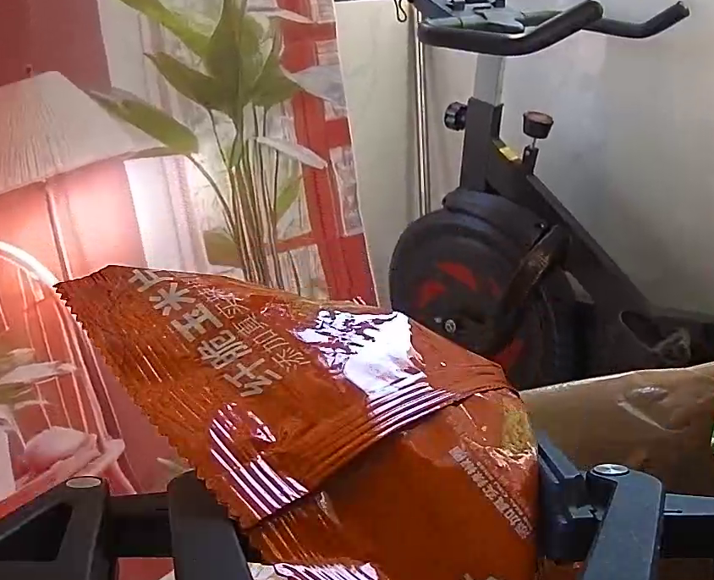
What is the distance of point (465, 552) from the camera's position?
9.8 centimetres

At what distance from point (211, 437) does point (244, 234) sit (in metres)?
0.806

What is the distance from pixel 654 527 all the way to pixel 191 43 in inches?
32.28

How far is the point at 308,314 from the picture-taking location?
0.415 feet

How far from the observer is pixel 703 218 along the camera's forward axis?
1108 millimetres

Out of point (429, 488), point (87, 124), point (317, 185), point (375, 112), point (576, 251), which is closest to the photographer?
point (429, 488)

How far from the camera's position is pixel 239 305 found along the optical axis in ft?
0.412

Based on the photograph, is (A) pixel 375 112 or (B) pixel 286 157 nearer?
(B) pixel 286 157

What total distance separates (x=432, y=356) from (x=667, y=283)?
50.14 inches

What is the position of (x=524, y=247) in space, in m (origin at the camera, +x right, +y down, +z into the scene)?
(0.303, -0.077, 1.117)

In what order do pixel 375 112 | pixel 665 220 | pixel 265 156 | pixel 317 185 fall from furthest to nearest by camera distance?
pixel 375 112
pixel 665 220
pixel 317 185
pixel 265 156

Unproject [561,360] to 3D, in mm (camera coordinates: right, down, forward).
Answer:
(386, 134, 1154)

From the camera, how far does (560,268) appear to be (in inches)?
43.10

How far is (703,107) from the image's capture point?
3.371 feet

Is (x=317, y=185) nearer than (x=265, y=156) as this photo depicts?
No

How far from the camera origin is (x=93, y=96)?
2.268ft

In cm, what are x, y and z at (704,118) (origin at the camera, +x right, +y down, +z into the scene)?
(64.9, -32.8, 103.5)

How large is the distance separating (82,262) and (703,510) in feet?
2.461

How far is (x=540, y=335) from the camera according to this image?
1170 millimetres

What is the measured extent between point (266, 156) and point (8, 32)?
40.9 centimetres

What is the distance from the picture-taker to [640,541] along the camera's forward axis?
0.244 feet

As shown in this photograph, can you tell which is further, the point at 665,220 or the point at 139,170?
the point at 665,220

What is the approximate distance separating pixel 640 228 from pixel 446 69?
59.7 centimetres
